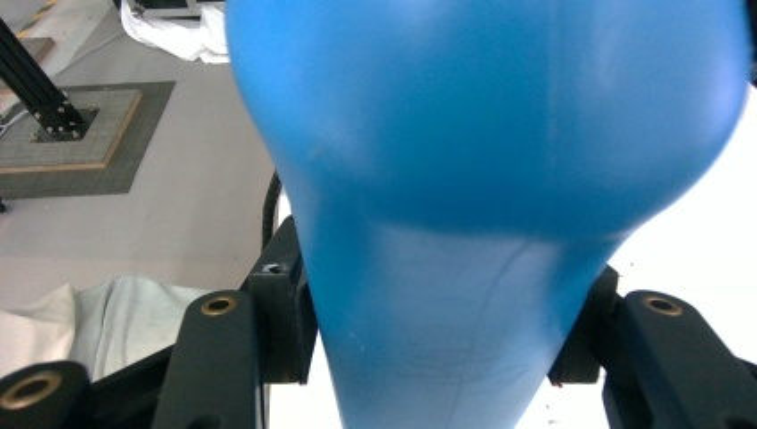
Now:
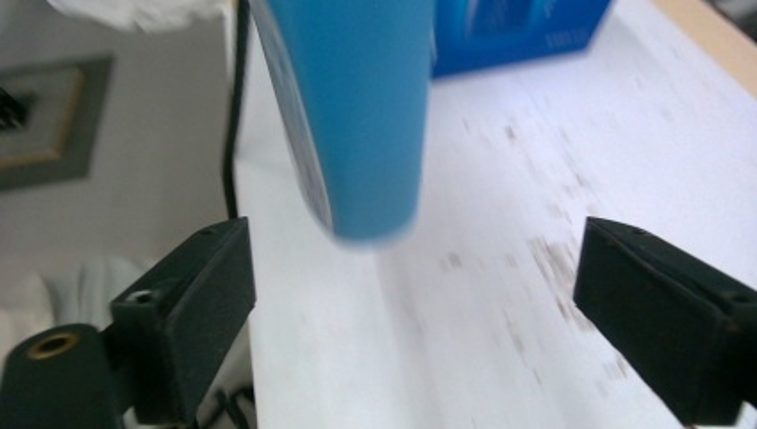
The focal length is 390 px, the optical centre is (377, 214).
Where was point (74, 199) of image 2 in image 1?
[111, 211]
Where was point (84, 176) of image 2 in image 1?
[126, 192]
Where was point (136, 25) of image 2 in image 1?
[200, 60]
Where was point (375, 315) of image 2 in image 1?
hidden
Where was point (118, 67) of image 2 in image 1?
[178, 94]
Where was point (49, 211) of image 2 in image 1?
[86, 220]
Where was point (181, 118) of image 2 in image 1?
[224, 148]
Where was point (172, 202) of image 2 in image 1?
[202, 227]
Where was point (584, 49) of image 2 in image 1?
hidden
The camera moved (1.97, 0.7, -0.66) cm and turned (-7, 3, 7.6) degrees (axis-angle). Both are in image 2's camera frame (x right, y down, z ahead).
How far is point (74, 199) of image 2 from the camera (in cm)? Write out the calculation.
Same point in image 1: (111, 211)
Lens distortion: small
Without the rotation = (111, 211) rotated by (7, -3, -7.6) degrees = (78, 200)
Disparity in x = 78 − 74 = 4 px, too small to triangulate
Estimated depth ≈ 115.5 cm
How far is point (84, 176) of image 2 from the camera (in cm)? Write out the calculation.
Same point in image 1: (126, 192)
Lens distortion: small
Without the rotation = (126, 192) rotated by (7, -3, -7.6) degrees = (90, 179)
Disparity in x = 90 − 84 = 6 px, too small to triangulate
Estimated depth ≈ 119.8 cm
